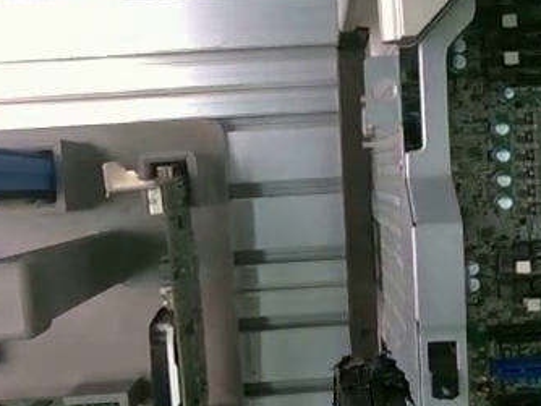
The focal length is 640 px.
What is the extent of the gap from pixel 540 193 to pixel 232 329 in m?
0.193

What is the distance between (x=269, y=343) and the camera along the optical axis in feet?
1.249

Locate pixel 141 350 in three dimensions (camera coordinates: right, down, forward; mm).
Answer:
(-74, 86, 382)

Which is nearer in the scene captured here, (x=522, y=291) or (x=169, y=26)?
(x=522, y=291)

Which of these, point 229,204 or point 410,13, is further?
point 229,204

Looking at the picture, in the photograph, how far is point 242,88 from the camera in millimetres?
376

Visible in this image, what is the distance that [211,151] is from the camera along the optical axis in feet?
1.229

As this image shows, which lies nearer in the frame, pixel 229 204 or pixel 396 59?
pixel 396 59

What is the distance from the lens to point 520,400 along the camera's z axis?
35.3cm

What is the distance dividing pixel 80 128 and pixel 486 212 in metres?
0.238

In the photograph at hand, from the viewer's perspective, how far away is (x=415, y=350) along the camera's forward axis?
0.701 feet

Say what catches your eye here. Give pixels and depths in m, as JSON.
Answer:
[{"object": "holder", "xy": [31, 287], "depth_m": 0.244}, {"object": "gpu", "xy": [183, 303], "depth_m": 0.315}]

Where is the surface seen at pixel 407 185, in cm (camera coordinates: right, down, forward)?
(4.8, -0.6, 21.9)

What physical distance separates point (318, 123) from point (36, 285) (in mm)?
187

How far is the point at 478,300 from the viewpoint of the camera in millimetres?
353

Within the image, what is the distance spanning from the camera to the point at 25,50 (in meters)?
0.387

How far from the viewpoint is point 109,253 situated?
35.9cm

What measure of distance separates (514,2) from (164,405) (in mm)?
276
